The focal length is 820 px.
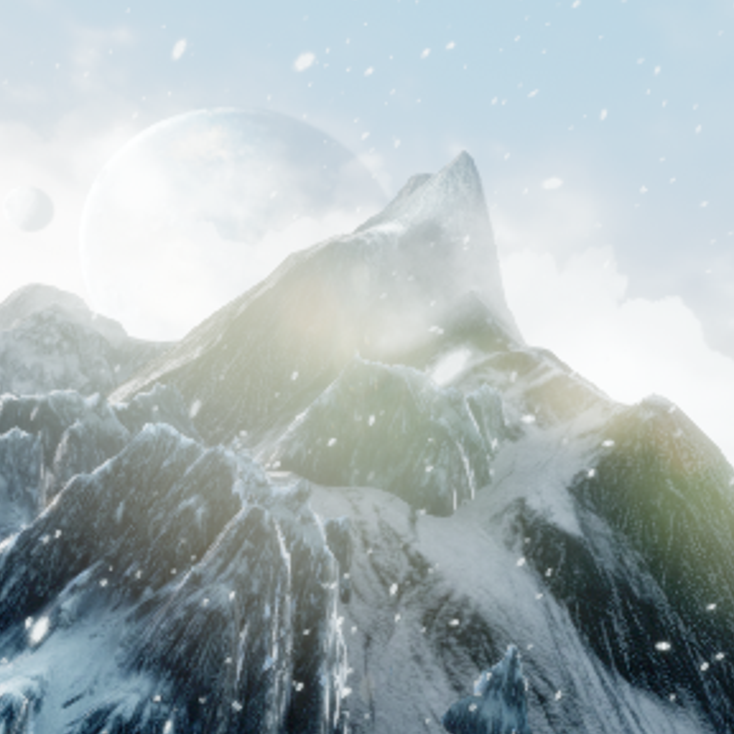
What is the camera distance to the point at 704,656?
17944 millimetres

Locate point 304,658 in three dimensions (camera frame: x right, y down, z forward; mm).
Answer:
(-958, 4965, 14116)

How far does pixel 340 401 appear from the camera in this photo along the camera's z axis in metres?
23.4

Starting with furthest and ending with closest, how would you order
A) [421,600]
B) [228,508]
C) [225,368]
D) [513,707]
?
1. [225,368]
2. [421,600]
3. [228,508]
4. [513,707]

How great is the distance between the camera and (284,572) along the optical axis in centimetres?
1465

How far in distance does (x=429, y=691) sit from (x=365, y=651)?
1.49m

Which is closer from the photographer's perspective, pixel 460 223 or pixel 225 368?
pixel 225 368

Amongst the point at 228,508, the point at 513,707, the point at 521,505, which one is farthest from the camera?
the point at 521,505

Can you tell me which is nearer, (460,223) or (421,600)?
(421,600)

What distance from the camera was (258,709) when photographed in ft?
41.3

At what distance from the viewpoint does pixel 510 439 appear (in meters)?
27.3

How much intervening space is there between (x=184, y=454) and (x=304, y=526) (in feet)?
9.70

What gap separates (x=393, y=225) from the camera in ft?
171

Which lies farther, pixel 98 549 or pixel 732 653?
pixel 732 653

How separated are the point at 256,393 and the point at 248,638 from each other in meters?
24.9

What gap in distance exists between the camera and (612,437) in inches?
963

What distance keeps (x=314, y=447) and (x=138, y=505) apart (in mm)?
7096

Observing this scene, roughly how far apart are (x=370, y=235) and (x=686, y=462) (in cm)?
2961

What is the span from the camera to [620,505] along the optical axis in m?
21.8

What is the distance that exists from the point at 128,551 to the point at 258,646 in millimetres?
3235

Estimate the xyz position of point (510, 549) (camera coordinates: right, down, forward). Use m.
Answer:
(3.67, 4.54, 19.91)

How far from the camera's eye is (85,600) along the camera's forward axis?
1390cm

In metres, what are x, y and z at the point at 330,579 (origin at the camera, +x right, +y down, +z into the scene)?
(-0.59, 4.00, 15.51)
